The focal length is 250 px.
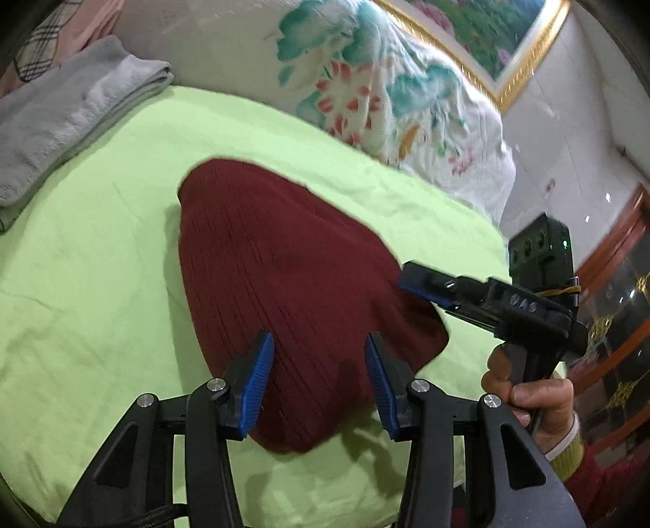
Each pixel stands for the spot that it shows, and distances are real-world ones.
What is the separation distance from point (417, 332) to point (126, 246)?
0.281m

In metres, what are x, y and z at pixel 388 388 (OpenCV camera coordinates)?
(0.024, 0.041, 0.081)

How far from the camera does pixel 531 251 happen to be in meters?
0.160

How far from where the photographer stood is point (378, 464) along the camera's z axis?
18.0 cm

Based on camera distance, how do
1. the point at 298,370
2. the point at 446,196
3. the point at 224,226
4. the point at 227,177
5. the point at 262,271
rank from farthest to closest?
the point at 446,196 > the point at 227,177 > the point at 224,226 > the point at 262,271 > the point at 298,370

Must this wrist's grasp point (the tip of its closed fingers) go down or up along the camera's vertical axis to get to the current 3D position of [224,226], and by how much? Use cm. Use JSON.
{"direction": "up", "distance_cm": 7.2}

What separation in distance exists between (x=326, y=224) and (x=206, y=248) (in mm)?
136

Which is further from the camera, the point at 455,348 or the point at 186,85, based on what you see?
the point at 186,85

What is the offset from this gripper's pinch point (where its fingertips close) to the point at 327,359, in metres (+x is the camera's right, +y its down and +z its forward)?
(0.005, 0.018, 0.019)

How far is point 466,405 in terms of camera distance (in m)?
0.068

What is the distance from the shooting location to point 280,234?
0.193 metres

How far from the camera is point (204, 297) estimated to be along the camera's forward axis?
156mm

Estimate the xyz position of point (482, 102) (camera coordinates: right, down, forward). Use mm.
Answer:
(563, -593, 582)

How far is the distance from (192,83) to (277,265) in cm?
54.1

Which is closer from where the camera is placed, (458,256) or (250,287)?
(250,287)

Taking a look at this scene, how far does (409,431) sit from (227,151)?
16.31 inches

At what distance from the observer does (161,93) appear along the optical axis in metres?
0.336

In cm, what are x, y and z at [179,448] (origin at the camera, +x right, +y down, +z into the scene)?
(-9.5, 11.8, 12.0)

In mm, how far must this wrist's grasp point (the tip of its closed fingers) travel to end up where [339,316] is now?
44

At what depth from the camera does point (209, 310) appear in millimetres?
150

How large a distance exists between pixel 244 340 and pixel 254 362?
45mm

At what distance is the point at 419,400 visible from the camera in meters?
0.070

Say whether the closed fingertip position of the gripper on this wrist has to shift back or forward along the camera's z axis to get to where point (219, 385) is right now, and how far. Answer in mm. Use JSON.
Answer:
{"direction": "back", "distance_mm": 55}

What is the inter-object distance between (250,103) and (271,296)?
0.506 metres

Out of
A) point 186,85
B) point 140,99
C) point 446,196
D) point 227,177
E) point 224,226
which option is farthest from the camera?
point 446,196

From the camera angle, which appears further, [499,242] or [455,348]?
[499,242]

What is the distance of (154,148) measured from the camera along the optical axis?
0.913 ft
